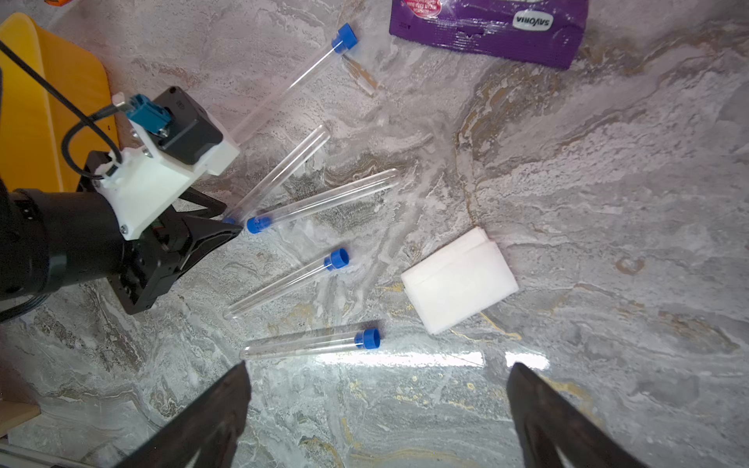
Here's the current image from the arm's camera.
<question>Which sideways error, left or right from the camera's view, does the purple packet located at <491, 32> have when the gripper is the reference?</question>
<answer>right</answer>
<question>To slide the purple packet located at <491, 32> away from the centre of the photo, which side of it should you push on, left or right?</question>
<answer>left</answer>
